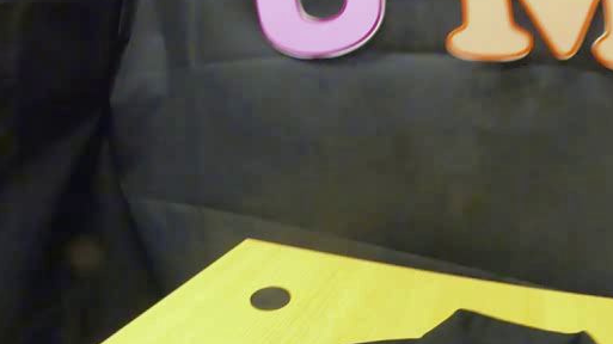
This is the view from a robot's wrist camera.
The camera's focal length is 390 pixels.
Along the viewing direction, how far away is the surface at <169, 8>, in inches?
Around 31.1 inches.
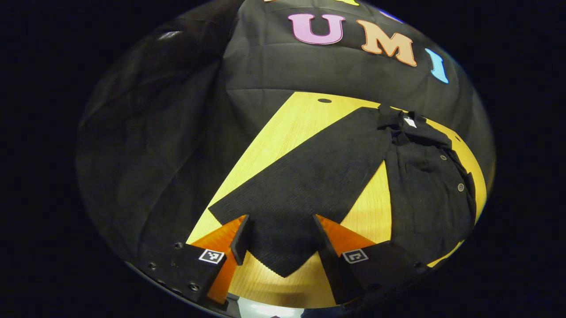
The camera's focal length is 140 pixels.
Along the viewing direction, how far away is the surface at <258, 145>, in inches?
Around 9.7 inches.
